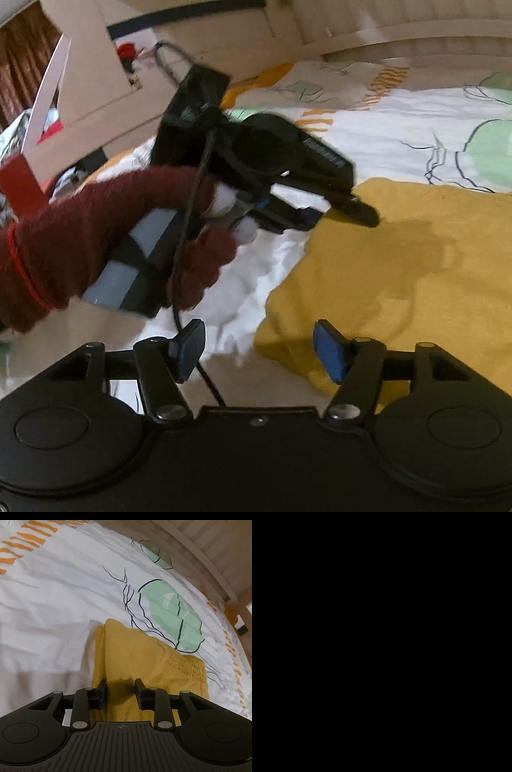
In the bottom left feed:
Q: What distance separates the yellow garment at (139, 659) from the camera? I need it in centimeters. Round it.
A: About 17 centimeters
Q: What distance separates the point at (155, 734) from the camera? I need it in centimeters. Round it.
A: About 5 centimeters
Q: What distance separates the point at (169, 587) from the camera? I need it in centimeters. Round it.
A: About 40 centimeters
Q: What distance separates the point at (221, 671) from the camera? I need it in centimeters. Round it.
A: About 39 centimeters
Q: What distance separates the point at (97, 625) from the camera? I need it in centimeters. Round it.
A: About 20 centimeters
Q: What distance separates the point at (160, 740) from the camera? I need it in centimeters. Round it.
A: About 5 centimeters
